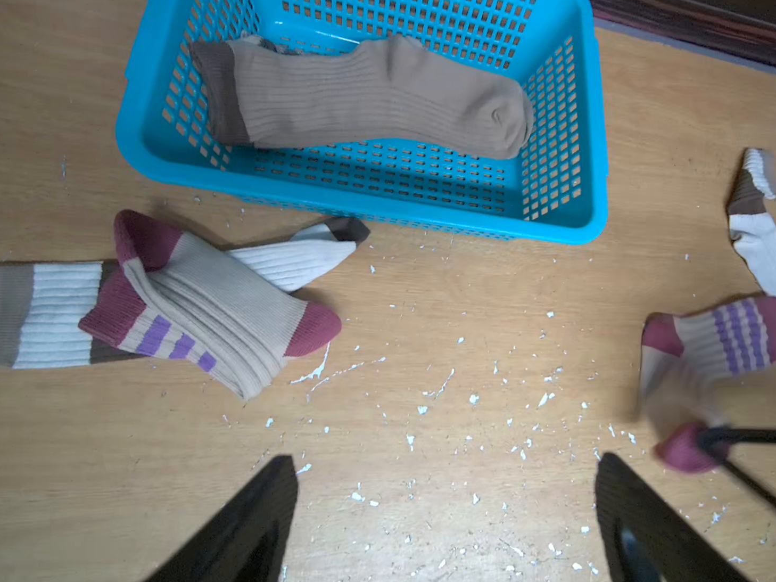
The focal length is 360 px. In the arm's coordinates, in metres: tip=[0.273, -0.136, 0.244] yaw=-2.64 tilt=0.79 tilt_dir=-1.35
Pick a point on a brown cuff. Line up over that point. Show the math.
Brown cuff: at (225, 95)
Spot straight below the gripper: (358, 404)
Gap right in the image ≈ -0.121 m
Gap up in the image ≈ 0.219 m
Image right, in the arm's axes = (cos(yaw), sin(yaw)) = (cos(-2.64), sin(-2.64)) = (-0.877, -0.481)
Image up, in the arm's axes = (-sin(yaw), cos(yaw)) = (0.481, -0.877)
Move = gap right × image right + gap up × image up = -0.121 × (-0.877, -0.481) + 0.219 × (0.481, -0.877) = (0.211, -0.134) m
New position = tip + move = (0.273, -0.136) + (0.211, -0.134) = (0.484, -0.270) m
Length of the move = √(0.211² + (-0.134)²) = 0.250 m
Lined up already (within 0.02 m)? 0.250 ≥ 0.02, so no
